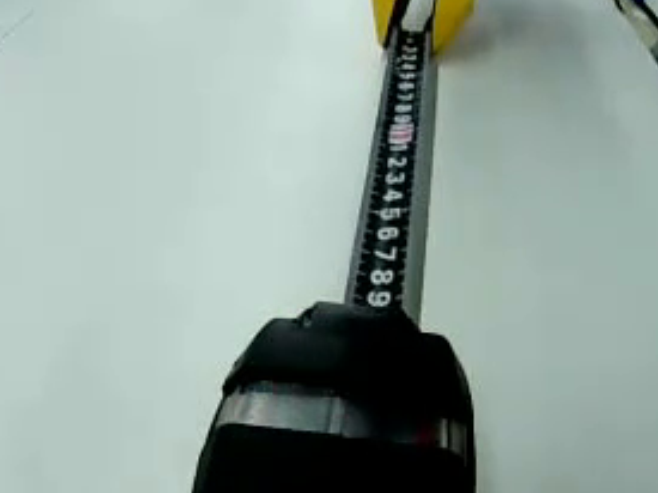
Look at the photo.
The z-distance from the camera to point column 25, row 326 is 177 mm.
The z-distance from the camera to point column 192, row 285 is 187 mm.
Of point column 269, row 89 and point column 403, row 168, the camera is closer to point column 403, row 168.
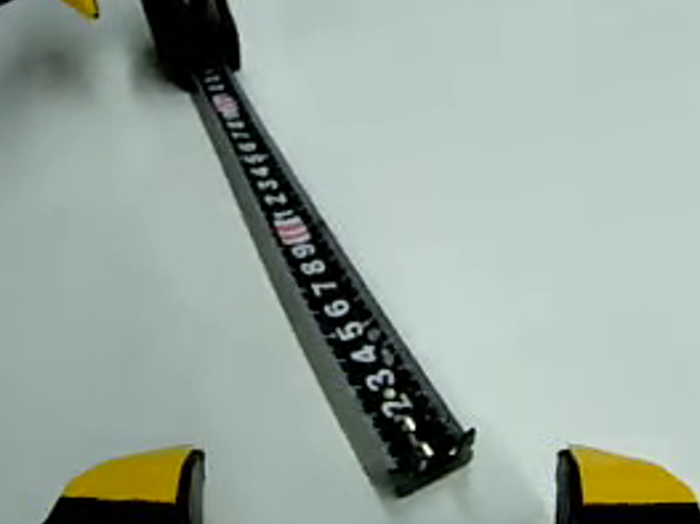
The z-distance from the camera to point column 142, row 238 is 231 mm.
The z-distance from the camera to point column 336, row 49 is 308 mm.
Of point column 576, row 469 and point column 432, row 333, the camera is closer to point column 576, row 469.
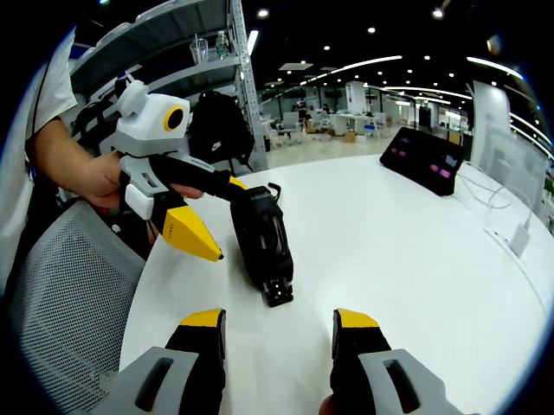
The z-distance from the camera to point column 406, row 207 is 273 mm.
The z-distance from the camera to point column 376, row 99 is 4115 mm.
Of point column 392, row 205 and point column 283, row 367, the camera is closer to point column 283, row 367.
